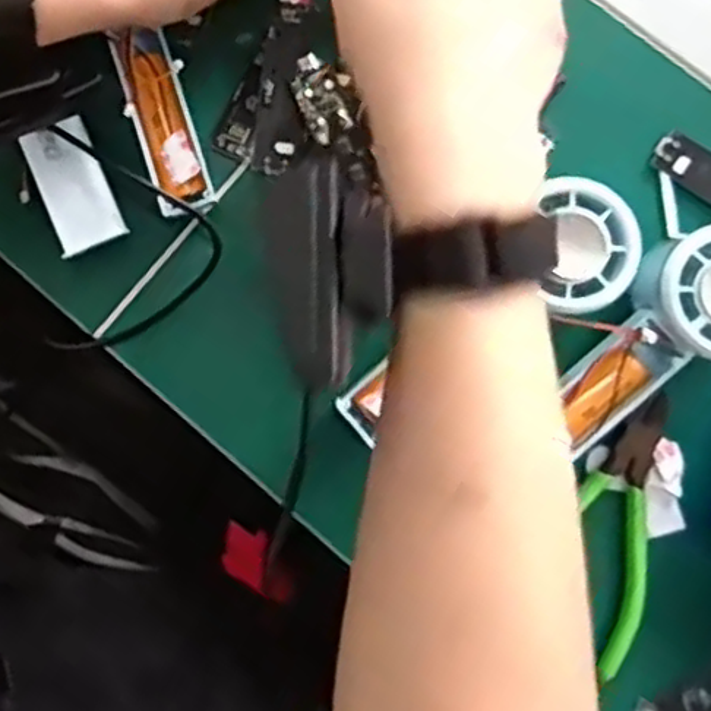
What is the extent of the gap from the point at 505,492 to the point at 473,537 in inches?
0.65

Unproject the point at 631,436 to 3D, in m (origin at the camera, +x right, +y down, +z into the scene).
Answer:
(0.127, 0.034, 0.454)

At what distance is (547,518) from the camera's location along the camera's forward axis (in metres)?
0.295

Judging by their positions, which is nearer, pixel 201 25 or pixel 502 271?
pixel 502 271

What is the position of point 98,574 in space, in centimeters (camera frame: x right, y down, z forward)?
(-12.7, 10.5, 45.6)

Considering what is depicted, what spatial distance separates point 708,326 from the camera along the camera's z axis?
41.5 cm

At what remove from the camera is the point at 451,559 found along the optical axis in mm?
282

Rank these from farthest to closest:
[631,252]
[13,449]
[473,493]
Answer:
[13,449] > [631,252] > [473,493]

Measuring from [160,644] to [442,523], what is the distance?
0.227m

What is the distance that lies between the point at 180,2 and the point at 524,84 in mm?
143

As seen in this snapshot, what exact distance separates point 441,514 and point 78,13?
220 millimetres

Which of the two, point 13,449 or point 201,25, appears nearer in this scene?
point 201,25

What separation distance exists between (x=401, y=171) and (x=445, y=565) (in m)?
0.118

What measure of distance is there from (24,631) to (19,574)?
2.6 centimetres

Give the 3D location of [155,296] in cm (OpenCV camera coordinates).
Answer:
(-9.8, -2.9, 43.4)

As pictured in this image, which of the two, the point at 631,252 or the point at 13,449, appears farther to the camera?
the point at 13,449

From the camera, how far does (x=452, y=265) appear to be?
281 millimetres

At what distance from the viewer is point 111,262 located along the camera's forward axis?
44.2 centimetres

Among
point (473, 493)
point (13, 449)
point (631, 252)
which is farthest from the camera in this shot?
point (13, 449)

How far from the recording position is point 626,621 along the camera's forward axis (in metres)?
0.452

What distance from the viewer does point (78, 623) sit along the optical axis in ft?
1.463

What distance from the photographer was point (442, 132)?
280mm

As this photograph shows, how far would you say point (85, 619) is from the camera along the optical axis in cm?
44.8
